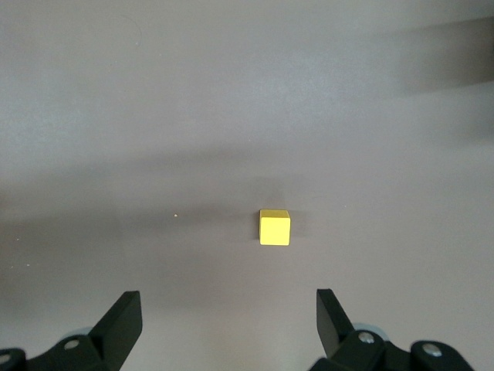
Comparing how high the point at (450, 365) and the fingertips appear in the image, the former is lower.
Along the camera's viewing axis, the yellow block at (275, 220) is 509 mm out.
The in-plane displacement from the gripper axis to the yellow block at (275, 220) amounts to 59 mm right and 38 mm down.
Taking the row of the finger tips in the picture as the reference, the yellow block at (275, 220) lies above it.
